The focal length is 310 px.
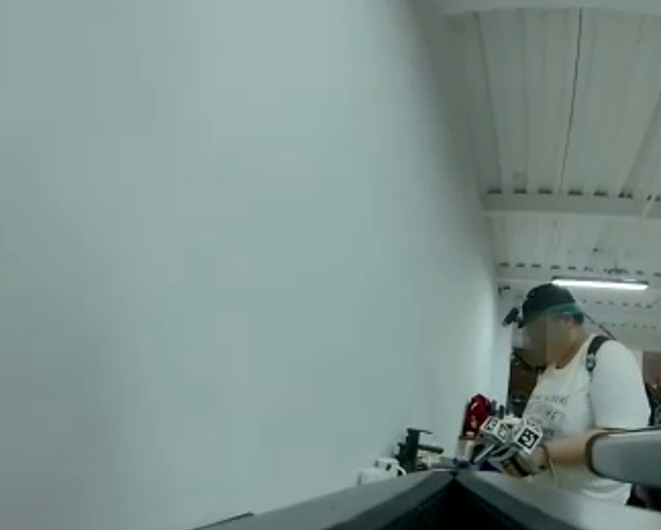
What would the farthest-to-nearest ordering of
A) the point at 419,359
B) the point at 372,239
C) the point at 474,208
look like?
the point at 474,208
the point at 419,359
the point at 372,239

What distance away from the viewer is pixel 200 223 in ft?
1.581

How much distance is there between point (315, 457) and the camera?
25.64 inches

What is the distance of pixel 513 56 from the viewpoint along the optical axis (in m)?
1.481

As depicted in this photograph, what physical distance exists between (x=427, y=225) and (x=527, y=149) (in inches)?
57.96

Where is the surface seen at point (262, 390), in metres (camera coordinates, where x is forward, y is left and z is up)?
(0.555, 0.133, -0.221)

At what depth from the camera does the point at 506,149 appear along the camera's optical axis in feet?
7.047

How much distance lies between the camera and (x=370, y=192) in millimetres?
913

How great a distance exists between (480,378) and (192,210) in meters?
3.292

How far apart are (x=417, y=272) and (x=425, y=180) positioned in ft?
1.400

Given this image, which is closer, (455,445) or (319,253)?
(319,253)

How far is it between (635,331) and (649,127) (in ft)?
14.752

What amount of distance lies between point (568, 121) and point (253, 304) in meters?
2.318

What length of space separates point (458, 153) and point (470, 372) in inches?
70.85

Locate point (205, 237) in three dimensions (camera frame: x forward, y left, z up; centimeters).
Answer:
(48.7, 18.8, 4.3)

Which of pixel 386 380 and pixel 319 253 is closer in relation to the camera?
pixel 319 253

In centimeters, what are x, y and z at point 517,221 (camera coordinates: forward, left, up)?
(290.0, -194.5, 54.1)

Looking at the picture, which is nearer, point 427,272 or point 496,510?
point 496,510

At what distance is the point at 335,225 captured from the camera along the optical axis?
0.769 metres

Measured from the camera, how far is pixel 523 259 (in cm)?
359.1

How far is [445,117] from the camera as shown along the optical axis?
1.605m

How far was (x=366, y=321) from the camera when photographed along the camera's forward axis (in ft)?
2.910

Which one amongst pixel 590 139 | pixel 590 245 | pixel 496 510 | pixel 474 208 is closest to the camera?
pixel 496 510
